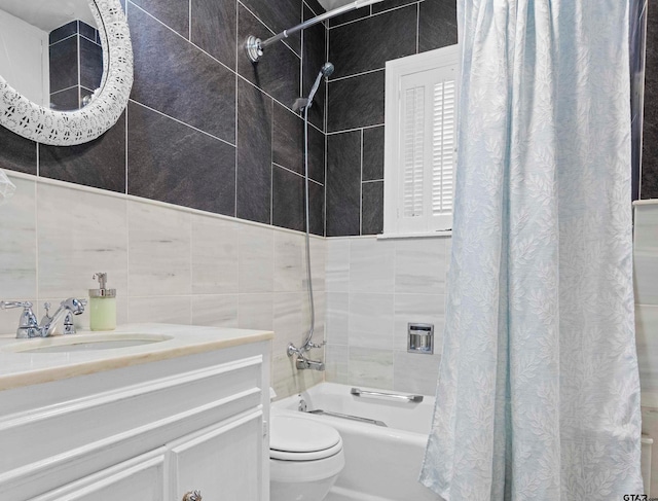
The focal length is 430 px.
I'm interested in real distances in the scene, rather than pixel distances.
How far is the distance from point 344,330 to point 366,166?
3.16 feet

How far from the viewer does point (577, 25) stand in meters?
1.43

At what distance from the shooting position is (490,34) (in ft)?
4.81

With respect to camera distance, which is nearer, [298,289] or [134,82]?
[134,82]

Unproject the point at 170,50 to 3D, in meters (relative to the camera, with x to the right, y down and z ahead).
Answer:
(-0.57, -0.71, 1.55)

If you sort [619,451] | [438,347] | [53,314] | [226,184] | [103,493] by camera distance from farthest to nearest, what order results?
[438,347], [226,184], [619,451], [53,314], [103,493]

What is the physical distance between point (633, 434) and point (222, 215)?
1.61 m

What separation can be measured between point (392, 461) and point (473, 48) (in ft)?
5.03

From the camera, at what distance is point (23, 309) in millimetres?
1080

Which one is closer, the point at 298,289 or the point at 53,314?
the point at 53,314

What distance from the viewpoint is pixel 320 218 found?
2.57 m

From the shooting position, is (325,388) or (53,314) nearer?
(53,314)

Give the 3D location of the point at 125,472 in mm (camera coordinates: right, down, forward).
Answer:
(-359, 393, 765)

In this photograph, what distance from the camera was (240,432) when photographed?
104cm

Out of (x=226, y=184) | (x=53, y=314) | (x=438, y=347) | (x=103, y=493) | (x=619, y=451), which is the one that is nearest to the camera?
(x=103, y=493)

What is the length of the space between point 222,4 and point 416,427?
2184 mm

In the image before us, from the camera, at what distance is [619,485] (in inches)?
52.3

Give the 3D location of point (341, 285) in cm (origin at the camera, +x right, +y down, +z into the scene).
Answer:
(8, 21, 254)

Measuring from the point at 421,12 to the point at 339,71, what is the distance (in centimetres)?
54

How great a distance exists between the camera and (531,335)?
1.35 m

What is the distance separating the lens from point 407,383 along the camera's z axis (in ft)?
7.66

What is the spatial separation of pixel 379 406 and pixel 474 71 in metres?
1.70

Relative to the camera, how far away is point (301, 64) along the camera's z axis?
7.85 feet
